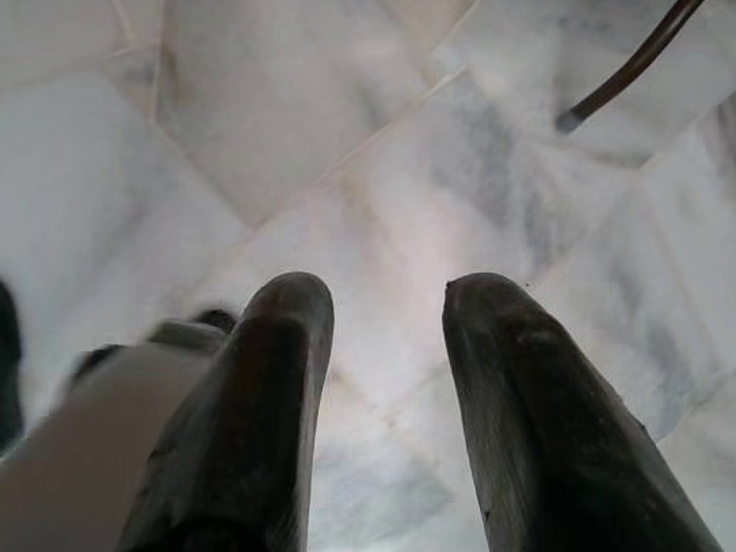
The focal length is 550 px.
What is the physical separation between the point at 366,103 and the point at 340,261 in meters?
0.20

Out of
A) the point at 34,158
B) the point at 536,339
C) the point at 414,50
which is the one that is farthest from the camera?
the point at 414,50

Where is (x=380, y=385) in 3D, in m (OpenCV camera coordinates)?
(0.014, 0.137, 0.689)

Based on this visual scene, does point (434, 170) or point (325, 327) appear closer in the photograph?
point (325, 327)

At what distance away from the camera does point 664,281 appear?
765 mm

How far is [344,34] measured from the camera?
26.03 inches

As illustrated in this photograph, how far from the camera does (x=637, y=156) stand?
75.0 centimetres

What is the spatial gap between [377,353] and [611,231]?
0.36 meters

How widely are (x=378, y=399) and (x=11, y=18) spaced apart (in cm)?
61.0

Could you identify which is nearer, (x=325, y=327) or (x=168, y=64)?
(x=325, y=327)

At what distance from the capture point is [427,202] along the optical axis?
69.1 cm

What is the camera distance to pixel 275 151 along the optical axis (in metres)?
0.65

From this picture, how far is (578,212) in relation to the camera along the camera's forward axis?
73.4 centimetres

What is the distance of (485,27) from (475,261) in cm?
30.1

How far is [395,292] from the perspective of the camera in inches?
27.07

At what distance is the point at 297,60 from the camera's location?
0.65m

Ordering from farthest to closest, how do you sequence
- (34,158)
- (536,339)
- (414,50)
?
(414,50) → (34,158) → (536,339)

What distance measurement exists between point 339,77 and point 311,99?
45 millimetres

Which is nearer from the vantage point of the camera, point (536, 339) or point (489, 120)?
point (536, 339)

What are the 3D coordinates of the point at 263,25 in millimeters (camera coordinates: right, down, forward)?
(-125, -300, 641)

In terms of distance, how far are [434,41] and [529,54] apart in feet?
0.43

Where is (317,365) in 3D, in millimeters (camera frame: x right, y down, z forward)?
(-7, 13, 78)

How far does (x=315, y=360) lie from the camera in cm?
7.6
